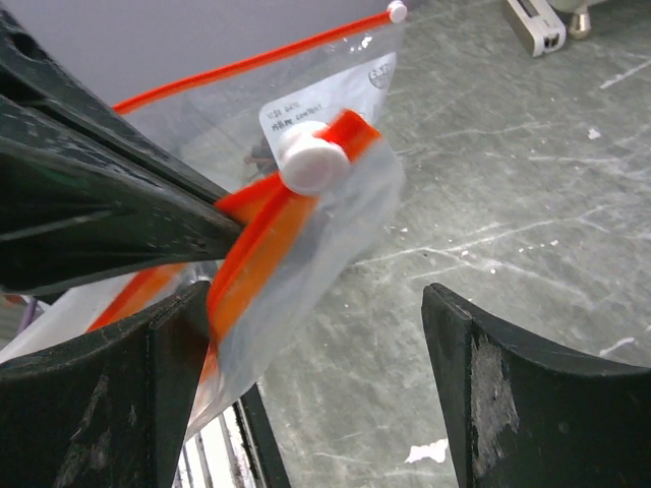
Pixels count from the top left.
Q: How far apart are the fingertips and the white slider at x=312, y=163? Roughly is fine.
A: 6 centimetres
